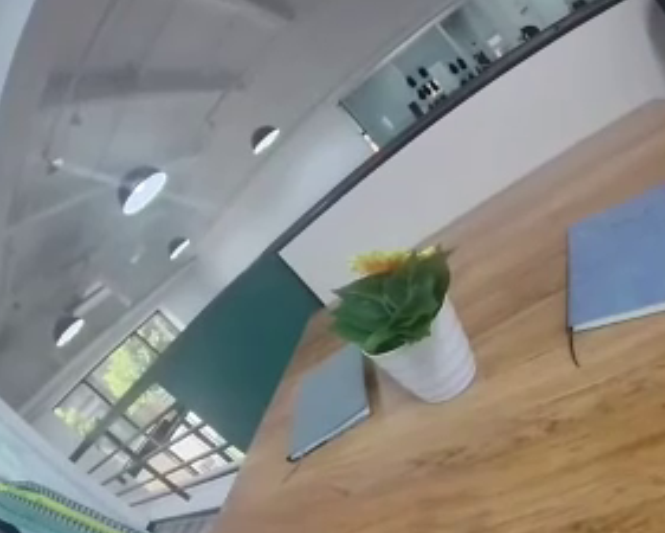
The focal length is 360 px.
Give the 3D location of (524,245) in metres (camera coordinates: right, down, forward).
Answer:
(0.294, -0.042, 0.533)

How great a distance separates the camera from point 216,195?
5.44m

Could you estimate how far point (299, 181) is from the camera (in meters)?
5.75

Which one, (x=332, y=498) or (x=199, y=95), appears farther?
(x=199, y=95)

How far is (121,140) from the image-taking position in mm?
3714

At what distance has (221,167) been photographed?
17.132ft

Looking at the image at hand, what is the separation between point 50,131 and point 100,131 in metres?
0.62

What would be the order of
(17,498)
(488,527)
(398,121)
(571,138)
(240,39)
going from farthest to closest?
(398,121), (240,39), (571,138), (488,527), (17,498)

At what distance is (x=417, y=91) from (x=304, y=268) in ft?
19.32

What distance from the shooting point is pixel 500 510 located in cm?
21.6

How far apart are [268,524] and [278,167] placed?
5755 mm

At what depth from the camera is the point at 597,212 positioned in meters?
0.46

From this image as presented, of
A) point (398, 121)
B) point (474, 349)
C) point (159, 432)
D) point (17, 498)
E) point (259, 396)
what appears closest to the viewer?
point (17, 498)

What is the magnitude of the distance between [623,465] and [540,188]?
586mm

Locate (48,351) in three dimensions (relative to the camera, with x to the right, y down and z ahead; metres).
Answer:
(-3.572, 0.886, 3.640)

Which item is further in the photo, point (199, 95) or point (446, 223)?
point (199, 95)

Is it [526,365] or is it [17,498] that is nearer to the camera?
[17,498]

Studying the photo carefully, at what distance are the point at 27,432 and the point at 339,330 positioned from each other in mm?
3162

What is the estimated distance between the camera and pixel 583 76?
0.67 m

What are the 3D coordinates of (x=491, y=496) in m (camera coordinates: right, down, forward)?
(0.131, 0.174, 0.232)

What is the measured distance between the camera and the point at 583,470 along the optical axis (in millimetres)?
200

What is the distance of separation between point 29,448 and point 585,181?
347.0 centimetres

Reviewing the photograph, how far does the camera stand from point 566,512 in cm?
18.2
